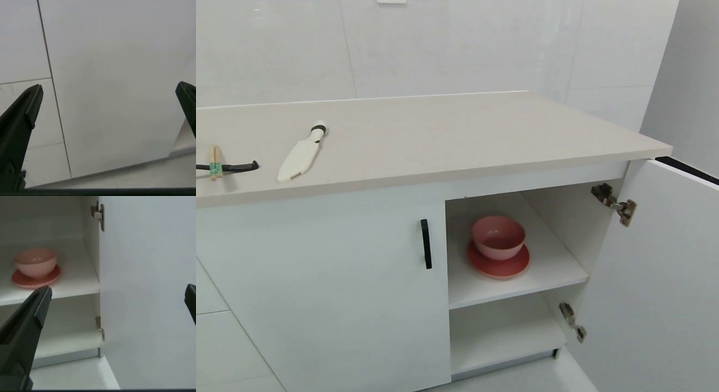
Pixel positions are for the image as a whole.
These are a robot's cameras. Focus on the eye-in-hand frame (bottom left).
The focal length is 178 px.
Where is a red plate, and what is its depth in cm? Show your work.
Location: (51, 278)
Edge pixels: (11, 281), (60, 275)
Apparent size = √((60 − 11)² + (281 − 275)²) = 49 px
Actual size ≈ 15.4 cm
Distance from the camera = focal length × actual size ÷ apparent size = 178 × 15.4 ÷ 49 = 55.9 cm
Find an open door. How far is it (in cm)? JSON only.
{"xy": [167, 278], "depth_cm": 24.4}
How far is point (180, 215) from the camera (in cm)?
19.6
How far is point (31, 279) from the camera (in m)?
0.579
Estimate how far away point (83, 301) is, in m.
0.879
